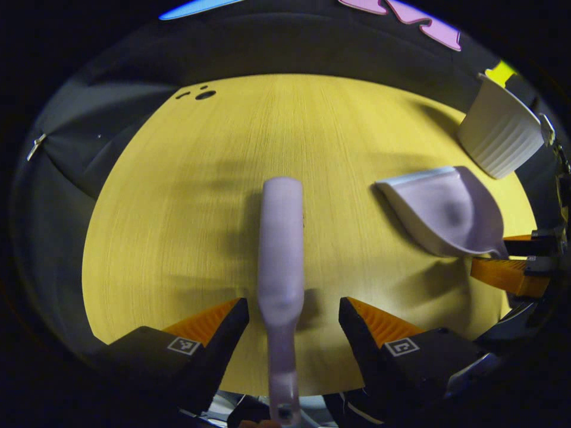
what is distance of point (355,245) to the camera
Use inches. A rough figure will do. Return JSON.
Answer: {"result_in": 8}
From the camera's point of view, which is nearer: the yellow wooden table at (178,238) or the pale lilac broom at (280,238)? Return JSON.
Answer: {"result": "pale lilac broom"}
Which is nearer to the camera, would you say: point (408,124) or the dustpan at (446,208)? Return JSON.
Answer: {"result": "dustpan at (446,208)"}
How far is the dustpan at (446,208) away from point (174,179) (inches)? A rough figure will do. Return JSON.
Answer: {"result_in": 16}
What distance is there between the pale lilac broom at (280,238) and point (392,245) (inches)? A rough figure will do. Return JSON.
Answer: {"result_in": 6}
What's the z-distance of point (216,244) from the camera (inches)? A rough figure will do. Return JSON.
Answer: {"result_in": 8}
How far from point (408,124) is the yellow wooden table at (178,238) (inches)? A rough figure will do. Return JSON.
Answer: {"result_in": 19}
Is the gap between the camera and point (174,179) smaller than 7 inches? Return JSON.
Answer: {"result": false}
